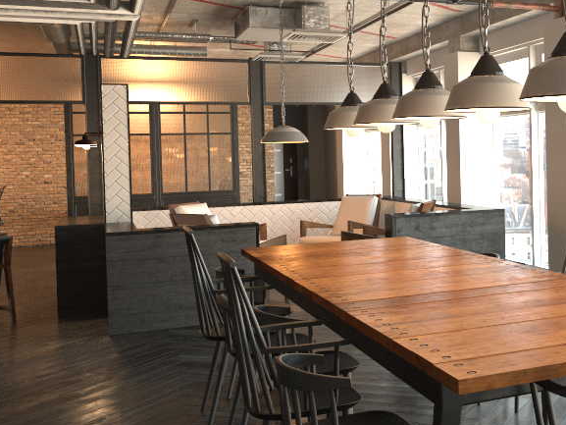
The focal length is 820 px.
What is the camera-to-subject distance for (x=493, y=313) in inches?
116

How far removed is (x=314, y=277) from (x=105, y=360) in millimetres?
2650

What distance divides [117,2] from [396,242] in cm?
337

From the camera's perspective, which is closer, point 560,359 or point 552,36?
point 560,359

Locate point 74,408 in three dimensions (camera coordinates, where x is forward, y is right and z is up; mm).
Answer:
(5207, -1101, -1095)

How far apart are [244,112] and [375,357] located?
44.7 ft

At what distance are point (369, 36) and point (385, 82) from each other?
298 inches

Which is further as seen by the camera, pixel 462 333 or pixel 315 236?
pixel 315 236

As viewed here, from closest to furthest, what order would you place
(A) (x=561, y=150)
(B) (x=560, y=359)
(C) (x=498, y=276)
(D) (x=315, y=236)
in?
1. (B) (x=560, y=359)
2. (C) (x=498, y=276)
3. (A) (x=561, y=150)
4. (D) (x=315, y=236)

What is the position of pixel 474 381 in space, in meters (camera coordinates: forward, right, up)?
(2.14, 0.50, -0.45)

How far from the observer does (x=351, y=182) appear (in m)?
15.6

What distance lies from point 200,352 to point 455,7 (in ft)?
16.8

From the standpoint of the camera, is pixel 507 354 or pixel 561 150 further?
pixel 561 150

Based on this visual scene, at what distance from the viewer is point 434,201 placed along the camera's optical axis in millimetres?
8540

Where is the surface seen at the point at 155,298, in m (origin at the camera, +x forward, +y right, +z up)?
(7.32, -0.97, -0.70)

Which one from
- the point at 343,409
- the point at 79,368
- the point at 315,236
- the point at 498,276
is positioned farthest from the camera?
the point at 315,236

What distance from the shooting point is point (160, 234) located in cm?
730

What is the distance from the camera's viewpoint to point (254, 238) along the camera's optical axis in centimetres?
744

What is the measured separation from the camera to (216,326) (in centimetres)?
456

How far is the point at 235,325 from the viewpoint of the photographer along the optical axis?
3.18 meters

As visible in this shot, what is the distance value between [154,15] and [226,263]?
7.78 metres

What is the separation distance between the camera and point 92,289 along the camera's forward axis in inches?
330

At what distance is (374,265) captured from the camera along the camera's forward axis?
450 centimetres
